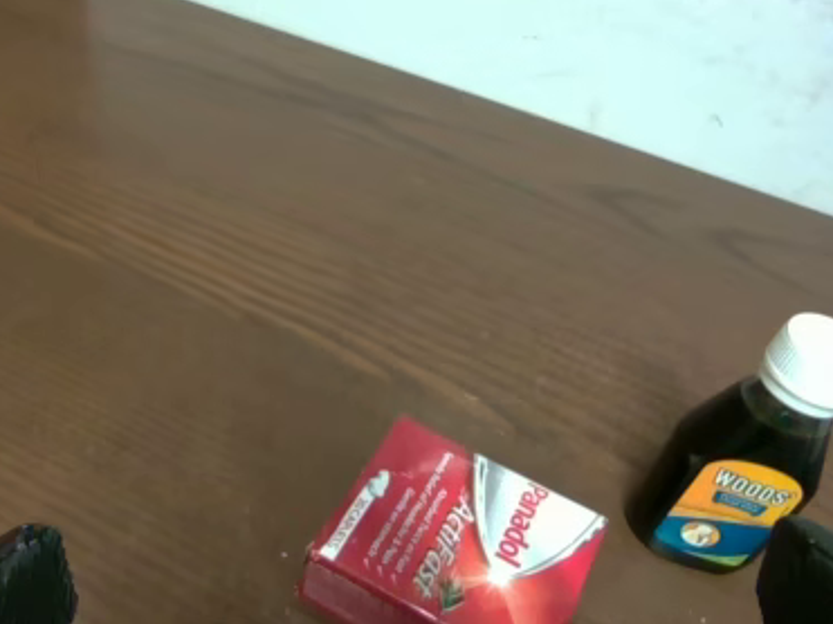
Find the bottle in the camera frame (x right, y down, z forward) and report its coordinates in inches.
(4.7, 2.5, 10.2)
